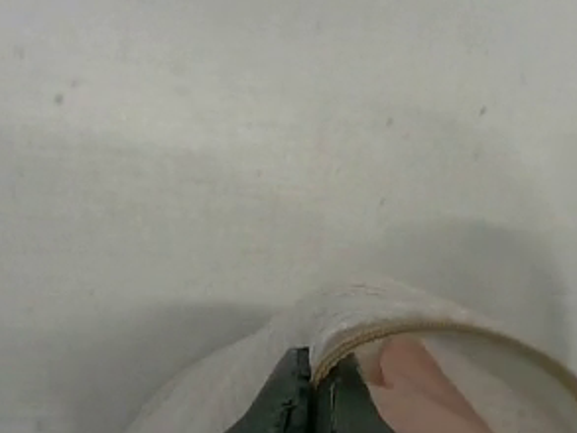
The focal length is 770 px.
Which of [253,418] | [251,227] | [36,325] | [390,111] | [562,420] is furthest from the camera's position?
[390,111]

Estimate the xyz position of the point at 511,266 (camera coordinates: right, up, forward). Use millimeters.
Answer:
(92, -21, 310)

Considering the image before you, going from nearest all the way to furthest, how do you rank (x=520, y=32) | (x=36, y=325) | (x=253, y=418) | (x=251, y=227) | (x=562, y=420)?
(x=253, y=418)
(x=562, y=420)
(x=36, y=325)
(x=251, y=227)
(x=520, y=32)

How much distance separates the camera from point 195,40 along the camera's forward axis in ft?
0.871

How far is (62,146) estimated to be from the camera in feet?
0.817

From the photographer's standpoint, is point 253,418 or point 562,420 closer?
point 253,418

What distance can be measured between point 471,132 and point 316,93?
0.225ft

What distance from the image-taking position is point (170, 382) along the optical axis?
0.840 ft

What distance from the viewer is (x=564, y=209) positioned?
1.053 ft

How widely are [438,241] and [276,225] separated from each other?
0.221 feet

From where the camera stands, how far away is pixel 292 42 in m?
0.278

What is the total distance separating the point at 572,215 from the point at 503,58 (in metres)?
0.074

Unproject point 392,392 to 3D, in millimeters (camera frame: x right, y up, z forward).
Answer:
(28, -47, 201)

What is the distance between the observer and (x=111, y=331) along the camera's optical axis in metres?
0.252

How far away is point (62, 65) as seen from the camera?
0.821 ft

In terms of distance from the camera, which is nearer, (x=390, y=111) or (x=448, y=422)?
(x=448, y=422)

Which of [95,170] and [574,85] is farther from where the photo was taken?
[574,85]

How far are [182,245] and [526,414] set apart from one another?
0.125m

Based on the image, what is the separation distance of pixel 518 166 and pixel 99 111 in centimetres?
16.7

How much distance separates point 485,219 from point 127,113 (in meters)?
0.145

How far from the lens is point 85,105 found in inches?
9.92

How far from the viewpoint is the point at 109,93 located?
255 millimetres

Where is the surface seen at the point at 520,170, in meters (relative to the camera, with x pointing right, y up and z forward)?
(0.097, 0.019, 0.313)
